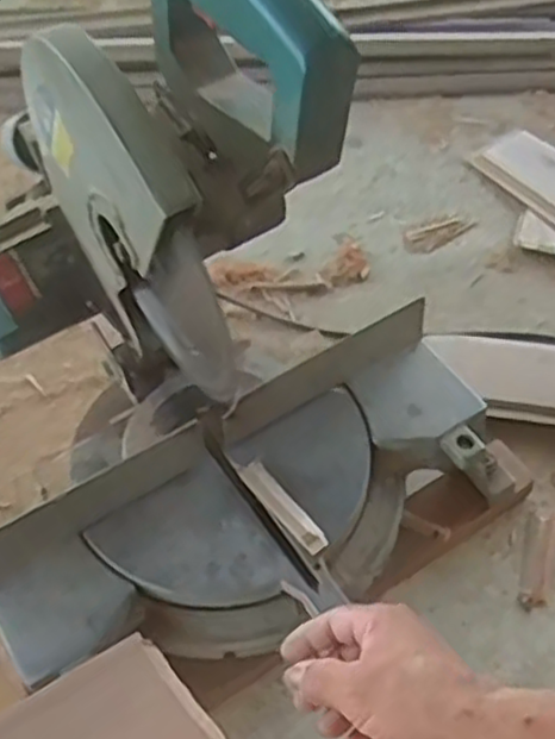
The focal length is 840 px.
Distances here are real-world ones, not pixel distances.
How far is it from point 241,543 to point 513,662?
26.5 centimetres

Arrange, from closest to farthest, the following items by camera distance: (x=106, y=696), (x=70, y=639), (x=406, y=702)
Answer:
(x=406, y=702) → (x=106, y=696) → (x=70, y=639)

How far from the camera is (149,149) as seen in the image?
0.47 m

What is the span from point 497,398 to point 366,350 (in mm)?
201

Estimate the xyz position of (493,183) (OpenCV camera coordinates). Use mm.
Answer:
(273, -233, 1076)

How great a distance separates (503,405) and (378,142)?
1.566 feet

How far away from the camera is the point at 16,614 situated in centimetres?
64.7

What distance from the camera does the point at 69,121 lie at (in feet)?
1.79

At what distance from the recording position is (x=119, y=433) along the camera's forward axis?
73.9 centimetres

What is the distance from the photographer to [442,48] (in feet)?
4.07

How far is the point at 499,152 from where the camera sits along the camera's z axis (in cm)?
112.0

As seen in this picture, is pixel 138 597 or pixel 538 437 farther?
pixel 538 437

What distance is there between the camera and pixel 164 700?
48.8 cm

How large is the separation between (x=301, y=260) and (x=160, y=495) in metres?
0.42

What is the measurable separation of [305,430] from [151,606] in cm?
19.6

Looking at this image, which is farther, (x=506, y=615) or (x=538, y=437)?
(x=538, y=437)

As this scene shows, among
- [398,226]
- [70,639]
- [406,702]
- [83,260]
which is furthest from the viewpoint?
[398,226]

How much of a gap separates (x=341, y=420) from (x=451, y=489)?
129 millimetres

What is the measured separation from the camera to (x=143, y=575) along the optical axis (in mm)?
667

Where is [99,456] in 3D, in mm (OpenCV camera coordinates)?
(-156, 77, 737)

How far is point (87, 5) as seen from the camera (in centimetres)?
134.8

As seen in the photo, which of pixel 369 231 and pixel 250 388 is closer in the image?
pixel 250 388

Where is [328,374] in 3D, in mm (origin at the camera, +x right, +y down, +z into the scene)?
(46, 5, 759)
